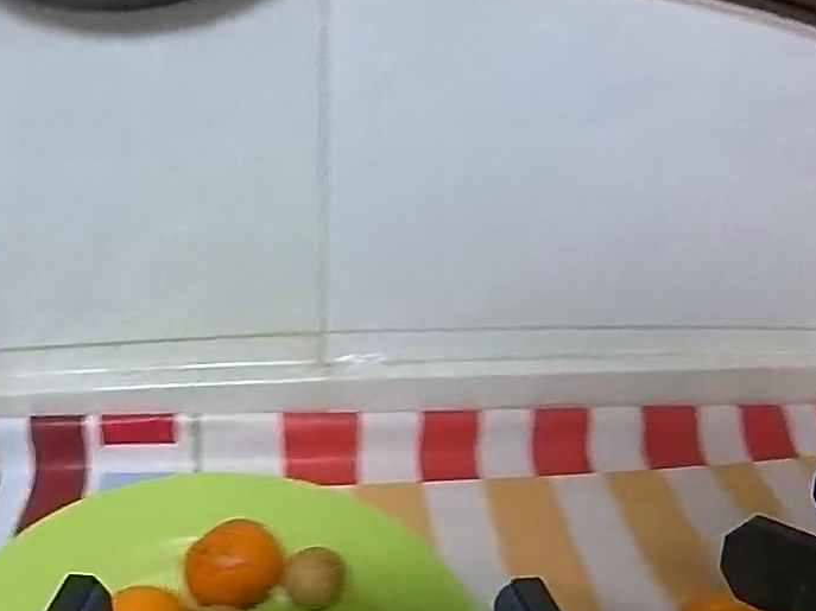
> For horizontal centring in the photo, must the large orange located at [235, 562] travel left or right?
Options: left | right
right
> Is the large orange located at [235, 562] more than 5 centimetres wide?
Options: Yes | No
No
